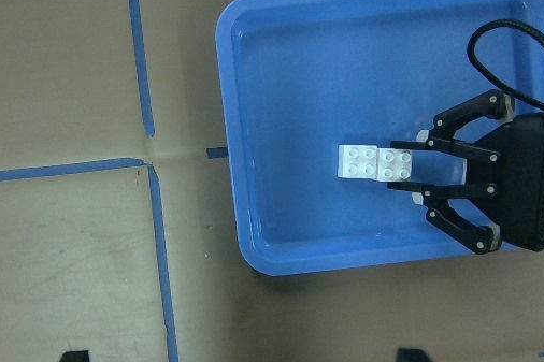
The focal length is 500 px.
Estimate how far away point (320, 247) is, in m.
0.494
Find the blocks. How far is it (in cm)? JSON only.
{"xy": [360, 162], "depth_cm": 48.1}
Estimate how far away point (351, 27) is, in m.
0.492
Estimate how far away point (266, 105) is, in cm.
49.8
